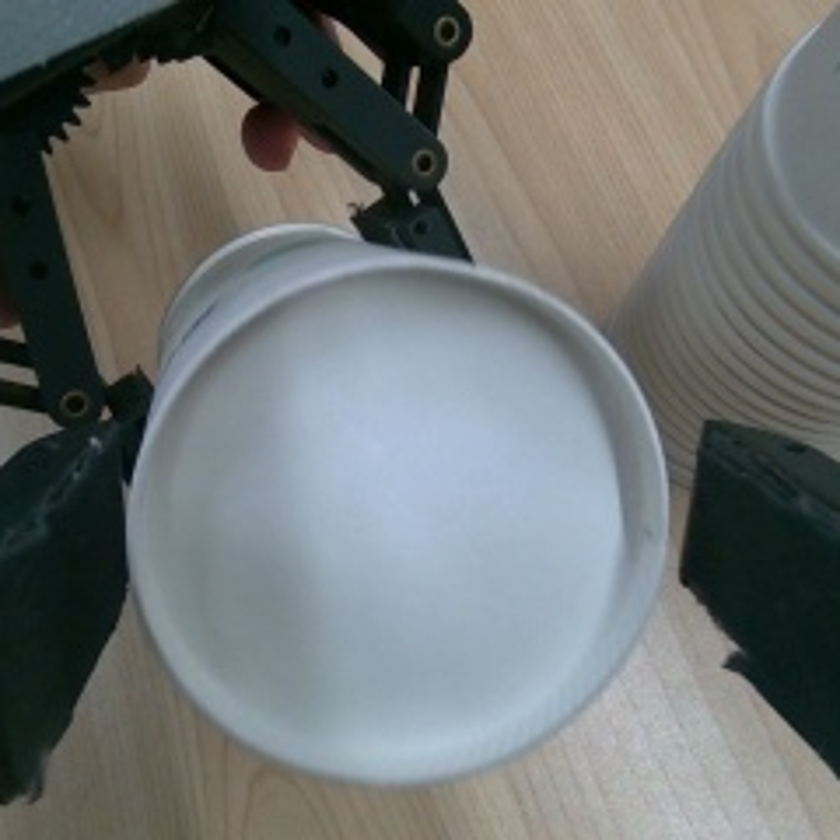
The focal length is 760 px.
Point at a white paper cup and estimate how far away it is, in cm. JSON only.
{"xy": [397, 498], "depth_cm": 9.0}
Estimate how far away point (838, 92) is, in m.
0.12
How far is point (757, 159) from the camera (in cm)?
13.6
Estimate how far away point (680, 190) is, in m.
0.25
